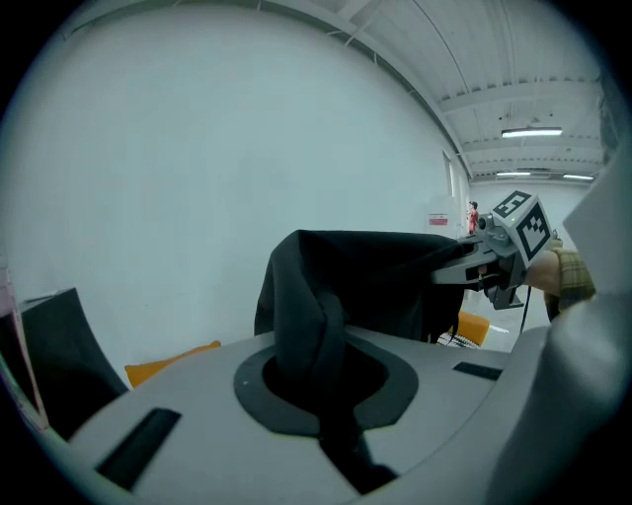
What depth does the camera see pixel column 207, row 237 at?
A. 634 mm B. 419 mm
B
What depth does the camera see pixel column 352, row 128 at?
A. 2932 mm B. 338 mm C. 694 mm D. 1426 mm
C
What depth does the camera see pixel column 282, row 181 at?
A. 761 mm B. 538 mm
B
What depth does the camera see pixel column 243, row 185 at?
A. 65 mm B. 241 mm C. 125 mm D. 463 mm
D
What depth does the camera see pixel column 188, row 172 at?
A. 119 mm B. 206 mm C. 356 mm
C
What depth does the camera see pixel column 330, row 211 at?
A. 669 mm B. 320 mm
A
